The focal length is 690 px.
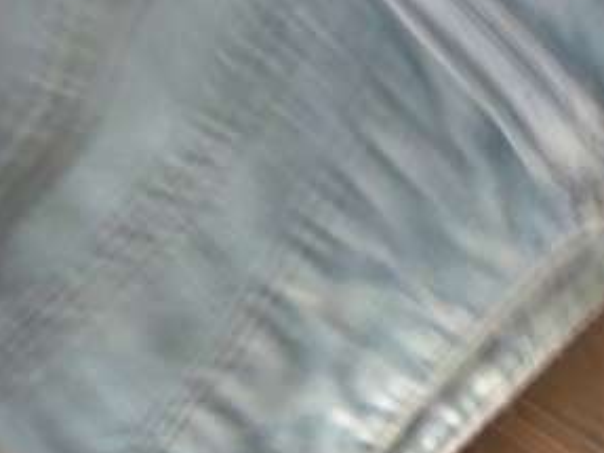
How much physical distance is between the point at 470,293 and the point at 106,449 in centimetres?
12.5

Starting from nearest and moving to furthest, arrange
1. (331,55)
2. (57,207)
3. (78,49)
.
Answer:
(331,55) → (78,49) → (57,207)

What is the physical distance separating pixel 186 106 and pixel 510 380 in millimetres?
100

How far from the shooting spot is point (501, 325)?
0.146 metres

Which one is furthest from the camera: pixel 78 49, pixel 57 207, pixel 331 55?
pixel 57 207

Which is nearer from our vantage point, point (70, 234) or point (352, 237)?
point (352, 237)

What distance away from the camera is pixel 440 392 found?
0.155m

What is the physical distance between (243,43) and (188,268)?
60 millimetres

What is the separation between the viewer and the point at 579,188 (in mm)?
134

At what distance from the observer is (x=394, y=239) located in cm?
15.4

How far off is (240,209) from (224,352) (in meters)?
0.039

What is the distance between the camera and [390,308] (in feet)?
0.512

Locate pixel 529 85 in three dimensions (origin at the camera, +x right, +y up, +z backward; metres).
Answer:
(0.045, 0.028, -0.133)

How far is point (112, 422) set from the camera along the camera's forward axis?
0.205 m

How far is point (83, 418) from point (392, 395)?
0.335 ft

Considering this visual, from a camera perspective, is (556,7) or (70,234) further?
(70,234)

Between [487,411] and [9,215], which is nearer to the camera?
[487,411]

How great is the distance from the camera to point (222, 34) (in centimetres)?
15.8

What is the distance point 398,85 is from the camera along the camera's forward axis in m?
0.145

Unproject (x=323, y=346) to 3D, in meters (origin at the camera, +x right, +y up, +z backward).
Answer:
(0.006, -0.029, -0.166)

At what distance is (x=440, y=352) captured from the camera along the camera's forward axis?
0.499 feet

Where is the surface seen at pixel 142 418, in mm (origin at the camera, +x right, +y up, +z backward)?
(-45, -55, -199)

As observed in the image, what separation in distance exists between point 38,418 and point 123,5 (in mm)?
131
